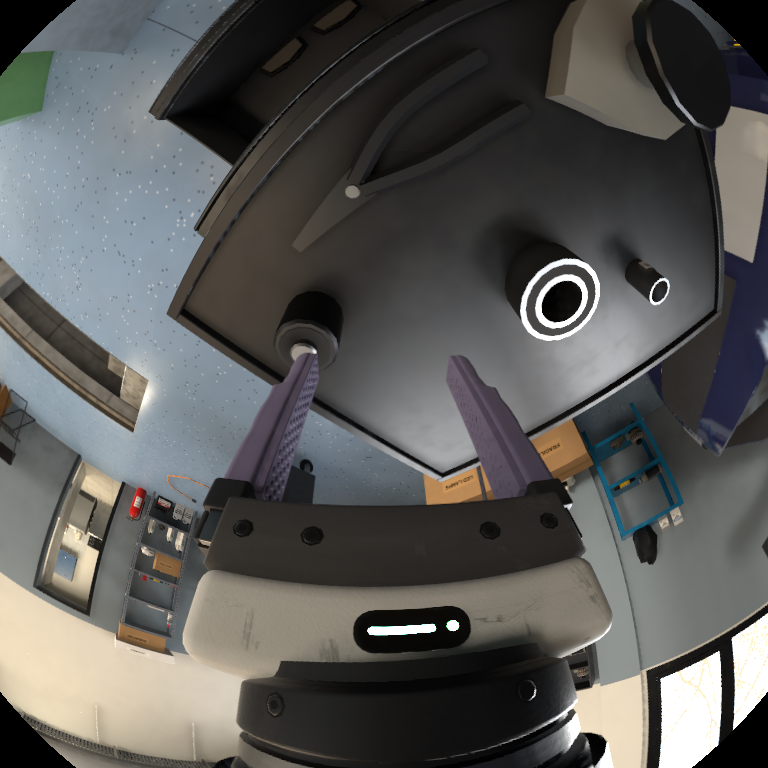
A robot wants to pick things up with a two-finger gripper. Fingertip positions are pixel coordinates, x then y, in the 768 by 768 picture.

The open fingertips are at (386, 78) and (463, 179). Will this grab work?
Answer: Yes

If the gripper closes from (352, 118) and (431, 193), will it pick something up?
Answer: Yes

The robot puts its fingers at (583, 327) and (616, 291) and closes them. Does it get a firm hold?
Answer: No

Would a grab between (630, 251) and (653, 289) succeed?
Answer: Yes

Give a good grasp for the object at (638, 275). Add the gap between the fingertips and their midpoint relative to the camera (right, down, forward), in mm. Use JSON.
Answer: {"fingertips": [[627, 296], [652, 254]], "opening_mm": 49, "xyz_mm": [235, -99, 187]}

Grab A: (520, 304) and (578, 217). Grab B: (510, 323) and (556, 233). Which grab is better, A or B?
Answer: B

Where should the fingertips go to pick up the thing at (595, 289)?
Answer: [[510, 322], [583, 248]]

